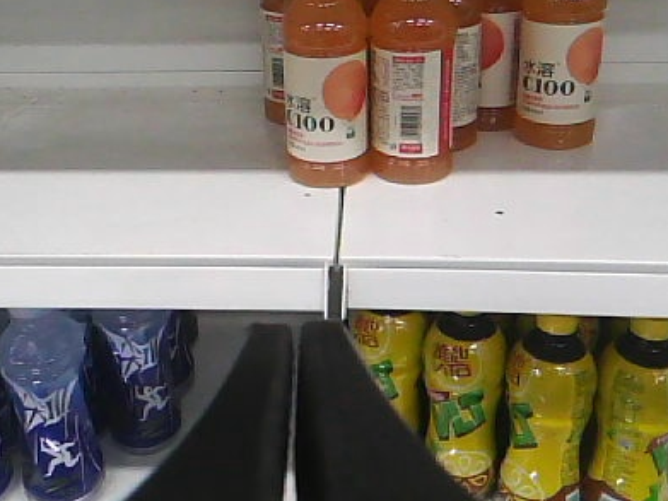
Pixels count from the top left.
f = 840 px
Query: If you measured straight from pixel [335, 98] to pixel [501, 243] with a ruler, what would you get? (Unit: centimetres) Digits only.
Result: 15.6
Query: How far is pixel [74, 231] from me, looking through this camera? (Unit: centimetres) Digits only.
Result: 59.2
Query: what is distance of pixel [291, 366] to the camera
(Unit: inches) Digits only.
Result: 4.0
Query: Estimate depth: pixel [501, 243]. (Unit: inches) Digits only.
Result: 22.2
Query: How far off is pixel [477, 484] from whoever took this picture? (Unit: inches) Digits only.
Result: 29.4
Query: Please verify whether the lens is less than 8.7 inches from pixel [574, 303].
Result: No.
